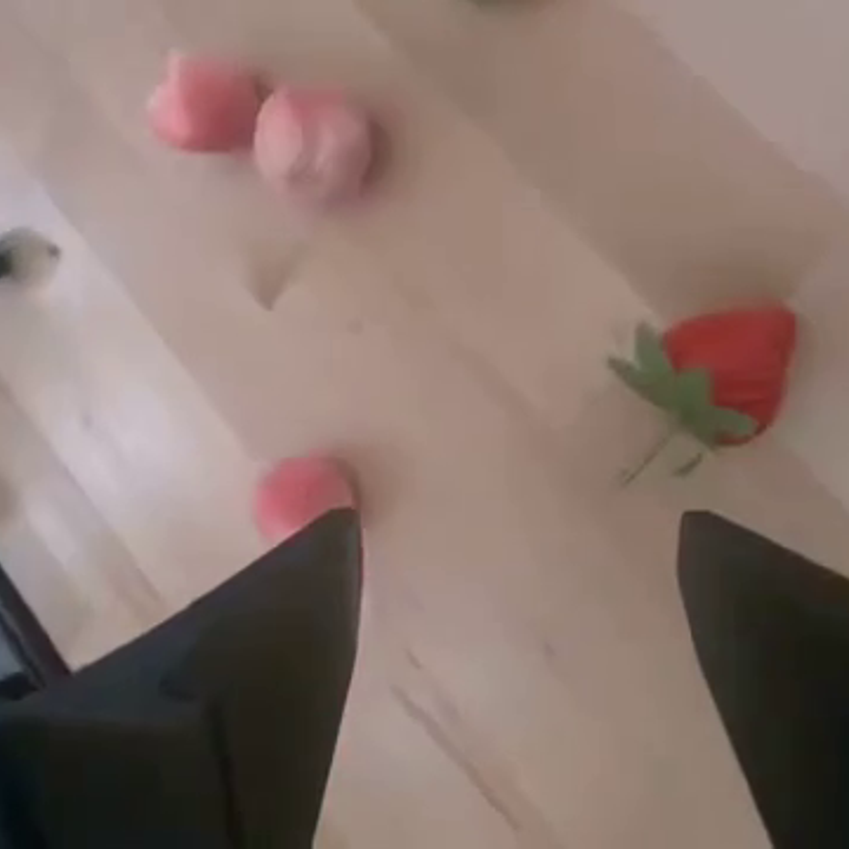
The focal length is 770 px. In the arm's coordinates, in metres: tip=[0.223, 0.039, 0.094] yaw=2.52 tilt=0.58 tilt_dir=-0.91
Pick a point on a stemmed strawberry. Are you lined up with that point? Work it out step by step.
Stemmed strawberry: pixel (722, 371)
Going straight down, the gripper lands at: (703, 437)
Gap right in the image ≈ 0.004 m
Gap up in the image ≈ 0.017 m
Image right, in the arm's axes = (cos(yaw), sin(yaw)) = (cos(2.52), sin(2.52)) = (-0.813, 0.582)
Image up, in the arm's axes = (-sin(yaw), cos(yaw)) = (-0.582, -0.813)
Move = gap right * image right + gap up * image up = 0.004 * (-0.813, 0.582) + 0.017 * (-0.582, -0.813) = (-0.013, -0.011) m
Target = tip + move = (0.223, 0.039) + (-0.013, -0.011) = (0.210, 0.028) m
Length of the move = sqrt((-0.013)^2 + (-0.011)^2) = 0.017 m
Lined up (within 0.02 m)? 0.017 < 0.02, so yes
